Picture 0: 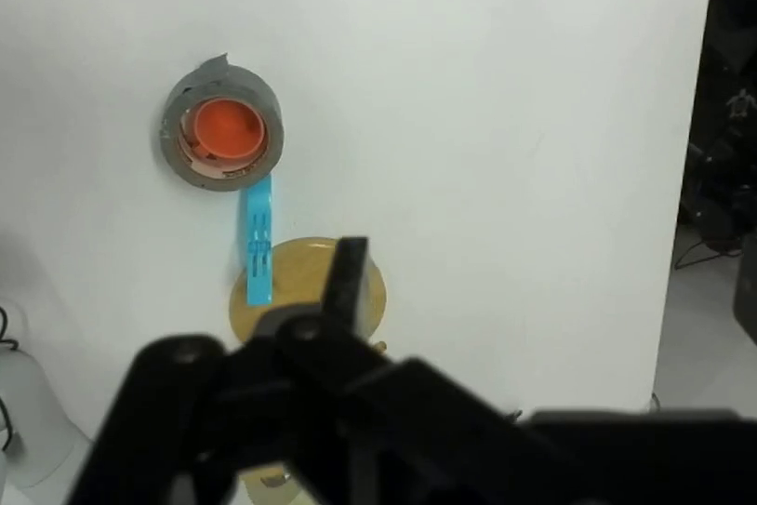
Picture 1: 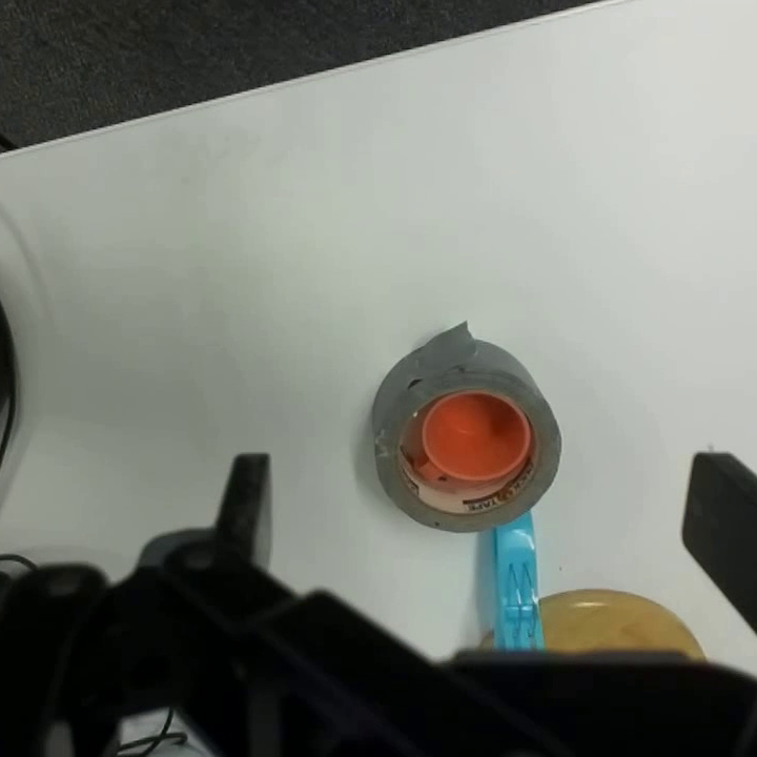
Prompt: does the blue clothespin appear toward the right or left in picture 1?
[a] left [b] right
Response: b

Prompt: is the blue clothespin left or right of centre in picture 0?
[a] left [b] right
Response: a

